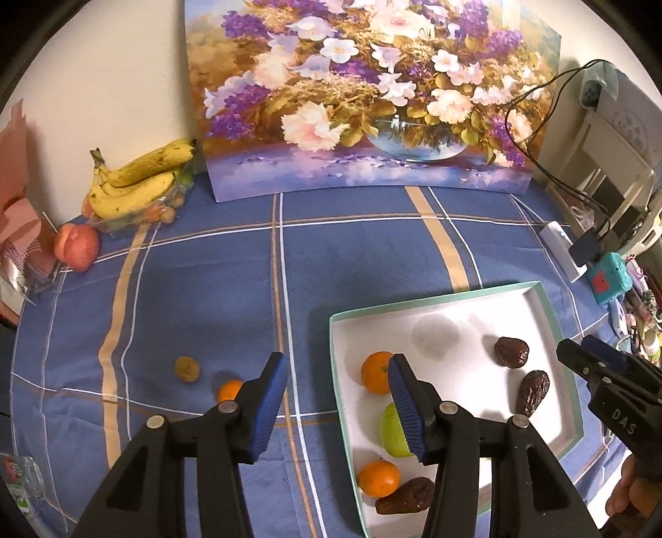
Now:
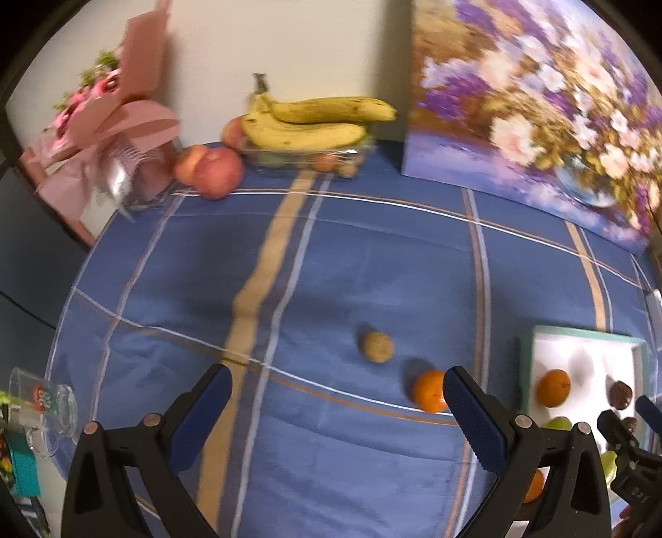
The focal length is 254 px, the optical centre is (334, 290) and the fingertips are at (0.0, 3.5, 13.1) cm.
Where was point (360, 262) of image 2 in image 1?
[177, 299]
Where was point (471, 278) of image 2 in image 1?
[268, 285]
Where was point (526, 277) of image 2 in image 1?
[337, 264]
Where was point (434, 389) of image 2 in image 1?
[227, 395]
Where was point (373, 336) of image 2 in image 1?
[180, 361]
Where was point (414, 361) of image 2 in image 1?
[220, 374]
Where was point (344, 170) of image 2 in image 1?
[165, 217]
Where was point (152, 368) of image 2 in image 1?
[70, 422]
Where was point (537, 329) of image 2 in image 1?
[337, 317]
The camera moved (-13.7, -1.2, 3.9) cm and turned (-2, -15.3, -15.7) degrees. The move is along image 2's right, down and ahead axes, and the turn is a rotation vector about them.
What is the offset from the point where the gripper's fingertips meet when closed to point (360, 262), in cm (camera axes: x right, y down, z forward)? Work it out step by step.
Match in image 1: (177, 299)
Lens distortion: too large to triangulate
Estimated depth ≈ 26.0 cm
Right of the camera = (x − centre x) × depth / focal length = (360 − 334) × 26.0 / 254 = 2.7 cm
Down from the camera = (y − centre y) × depth / focal length = (262 − 290) × 26.0 / 254 = -2.9 cm
From the fingertips = (right, down, depth) − fingertips = (2.7, -2.9, 26.0) − (0.0, 3.5, 13.1) = (2.7, -6.4, 12.9) cm
Would the fingertips close on that exact spot? no
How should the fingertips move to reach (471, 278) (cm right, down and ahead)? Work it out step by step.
Match in image 1: (268, 285)
Lens distortion: too large to triangulate
Estimated depth ≈ 24.2 cm
Right of the camera ≈ 14.5 cm
Down from the camera ≈ -1.3 cm
From the fingertips = (right, down, depth) − fingertips = (14.5, -1.3, 24.2) − (0.0, 3.5, 13.1) = (14.5, -4.8, 11.1) cm
Would the fingertips close on that exact spot? no
